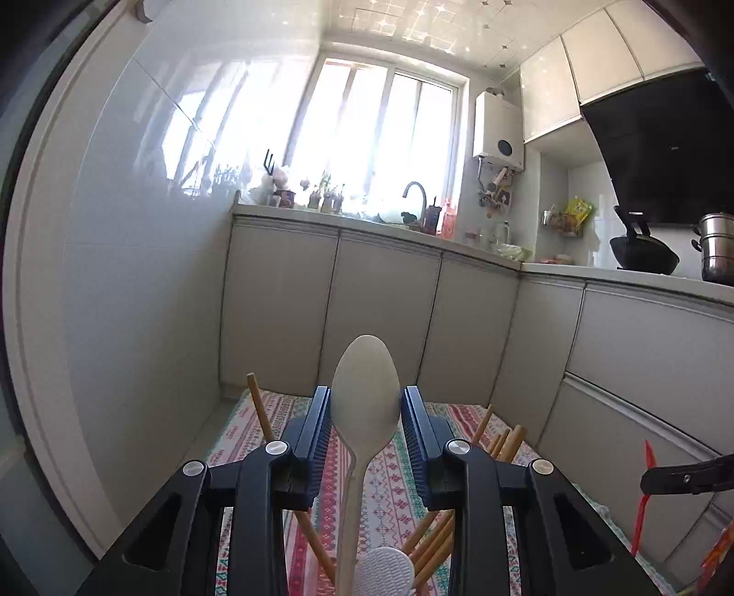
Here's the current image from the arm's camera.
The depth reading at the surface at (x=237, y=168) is 815mm.
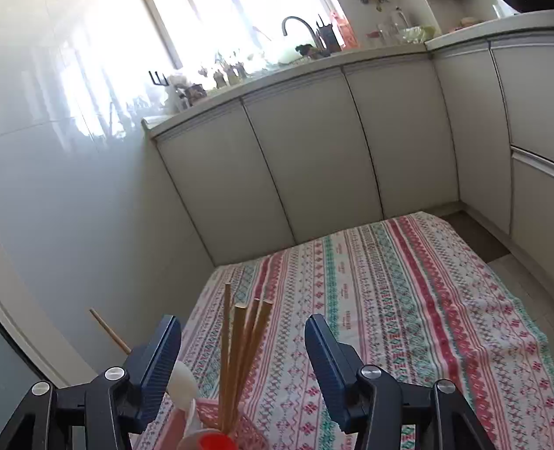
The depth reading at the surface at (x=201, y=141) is 1016mm.
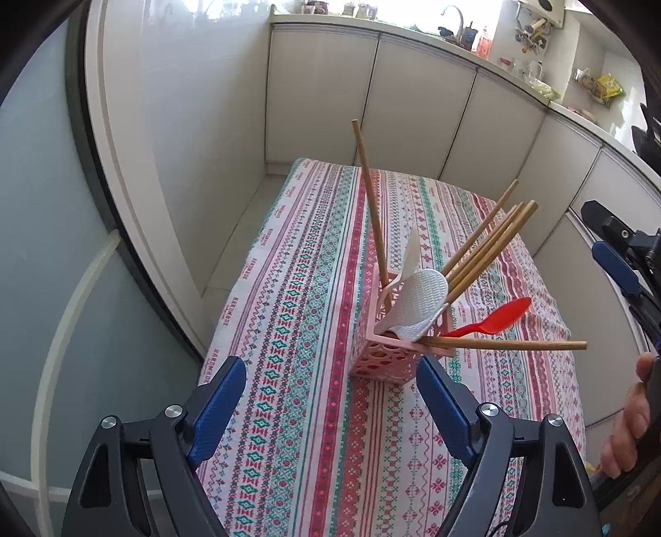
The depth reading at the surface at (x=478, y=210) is 556mm.
